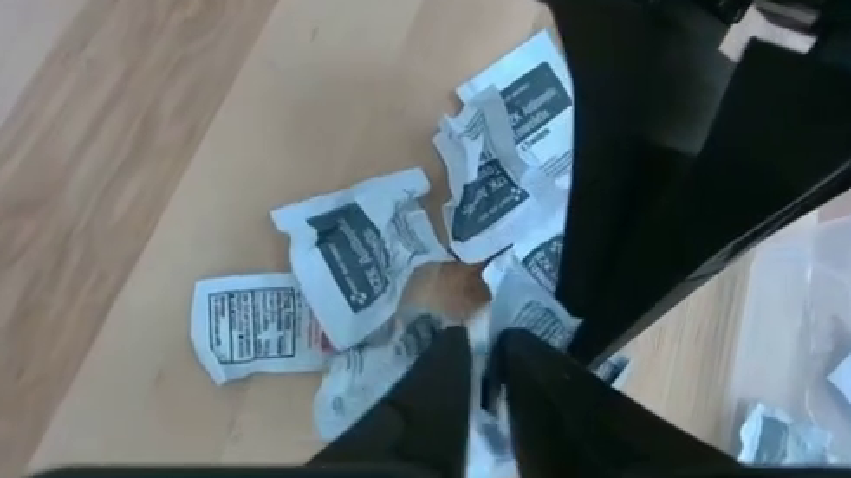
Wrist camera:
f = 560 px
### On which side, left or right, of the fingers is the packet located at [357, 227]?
left

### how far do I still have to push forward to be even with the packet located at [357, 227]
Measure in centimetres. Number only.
7.5

